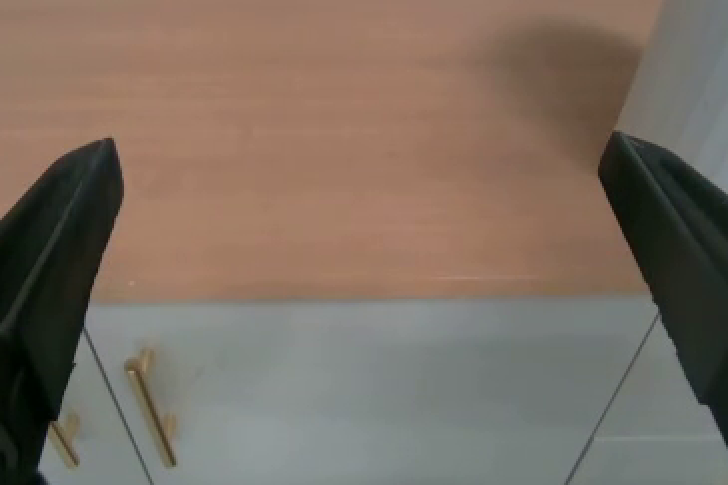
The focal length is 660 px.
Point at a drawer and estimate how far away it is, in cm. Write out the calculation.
Location: (365, 410)
Endpoints: (124, 414), (604, 406)
Size in the image = sqrt((604 - 124)**2 + (414 - 406)**2) = 480 px
Physical size ~ 39.5 cm
Distance from the camera = focal length * physical size / size in the image = 660 * 39.5 / 480 = 54.3 cm
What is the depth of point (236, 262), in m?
0.407
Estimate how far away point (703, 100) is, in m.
0.379
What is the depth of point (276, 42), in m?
0.615
